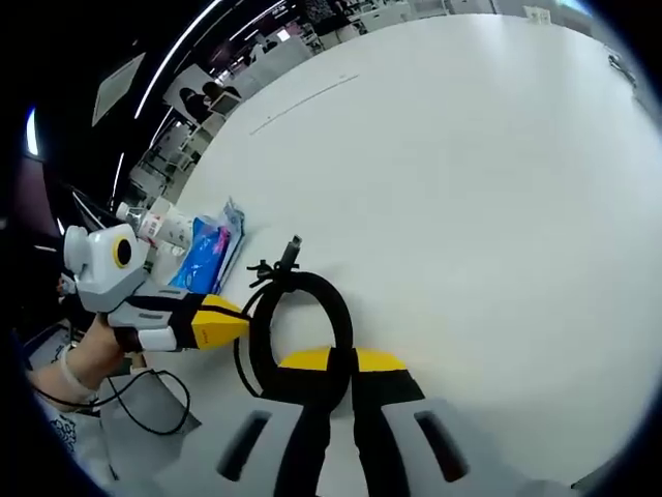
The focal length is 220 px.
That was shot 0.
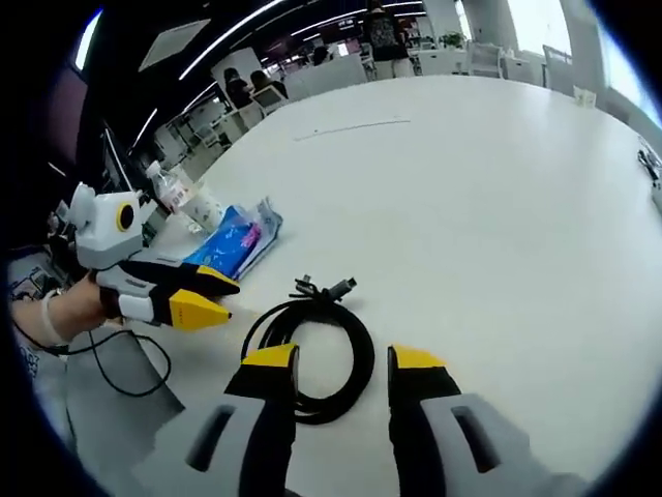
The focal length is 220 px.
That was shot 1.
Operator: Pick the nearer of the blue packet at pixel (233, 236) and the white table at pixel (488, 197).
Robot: The white table.
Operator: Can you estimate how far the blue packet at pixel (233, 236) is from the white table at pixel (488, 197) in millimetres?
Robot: 318 mm.
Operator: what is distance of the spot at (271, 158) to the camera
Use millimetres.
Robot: 465 mm.
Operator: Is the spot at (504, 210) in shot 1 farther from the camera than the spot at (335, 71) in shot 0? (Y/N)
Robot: N.
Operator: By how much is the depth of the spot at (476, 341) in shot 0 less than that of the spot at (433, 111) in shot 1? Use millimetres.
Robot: 280 mm.
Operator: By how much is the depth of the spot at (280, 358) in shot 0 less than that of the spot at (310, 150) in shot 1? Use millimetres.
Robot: 256 mm.
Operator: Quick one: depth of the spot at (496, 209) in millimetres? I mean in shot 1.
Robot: 186 mm.
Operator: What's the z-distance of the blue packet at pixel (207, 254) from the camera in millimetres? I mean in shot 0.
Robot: 234 mm.
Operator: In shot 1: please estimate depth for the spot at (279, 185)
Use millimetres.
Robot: 355 mm.
